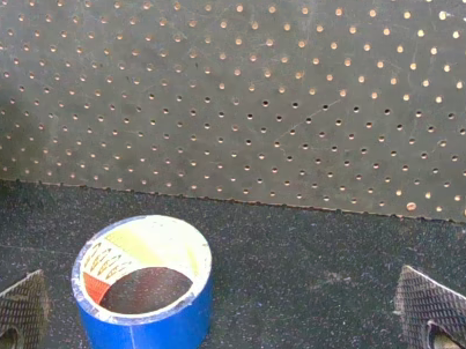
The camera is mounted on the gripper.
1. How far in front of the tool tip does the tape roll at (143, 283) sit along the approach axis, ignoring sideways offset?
133mm.
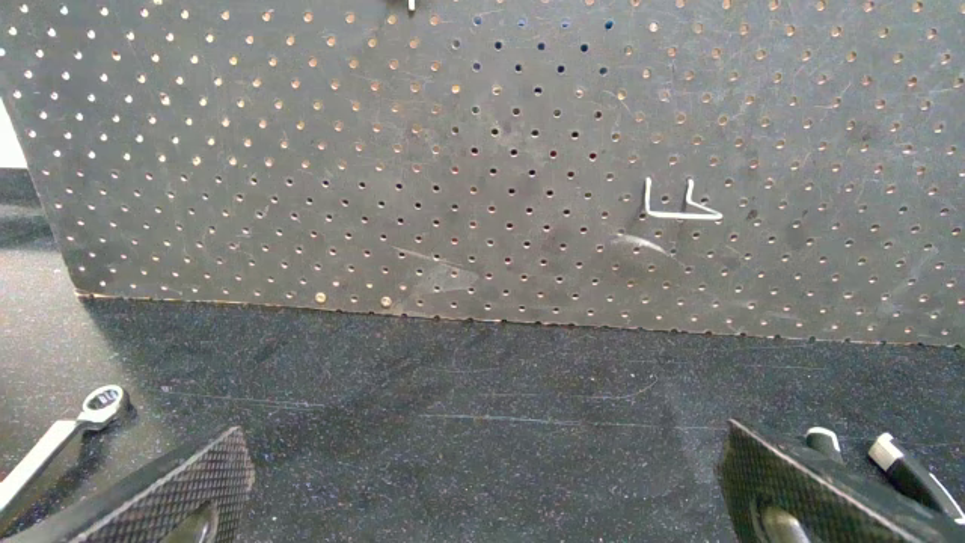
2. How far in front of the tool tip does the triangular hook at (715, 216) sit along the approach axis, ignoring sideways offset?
228mm.
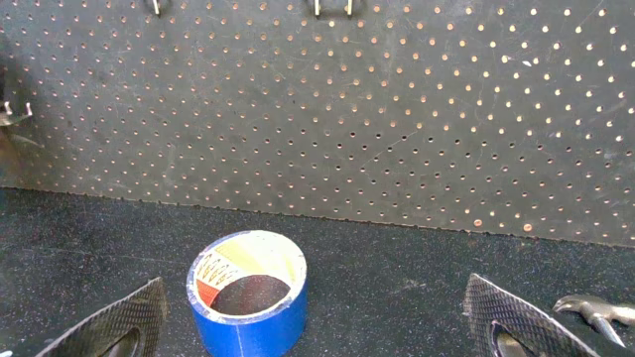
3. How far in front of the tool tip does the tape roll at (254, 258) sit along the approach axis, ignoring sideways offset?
147mm.
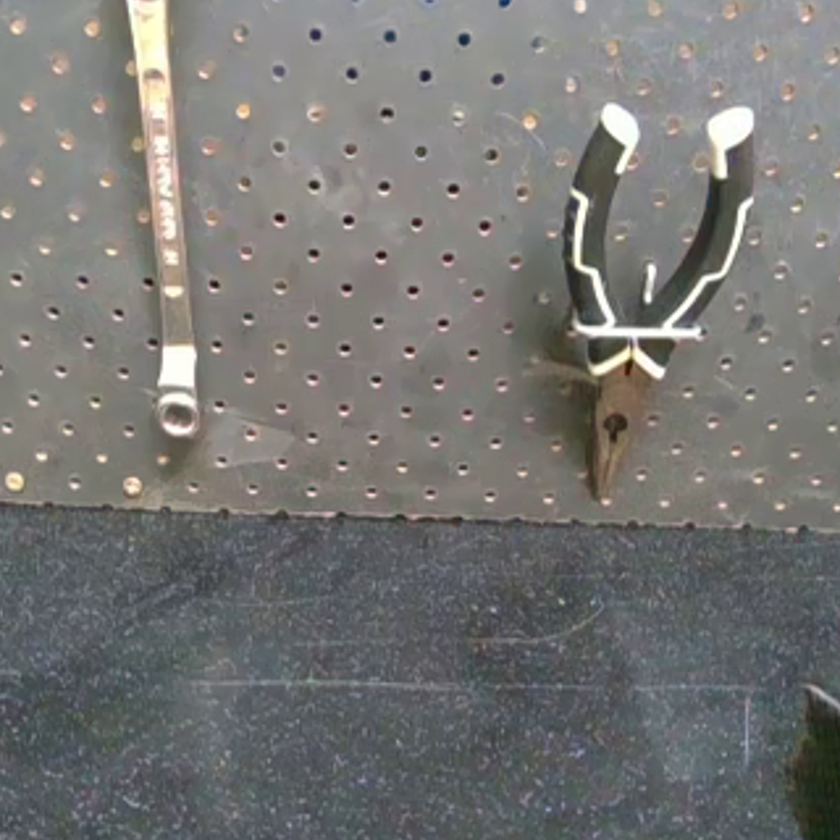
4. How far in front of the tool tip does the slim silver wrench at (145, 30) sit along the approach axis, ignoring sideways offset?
232mm.
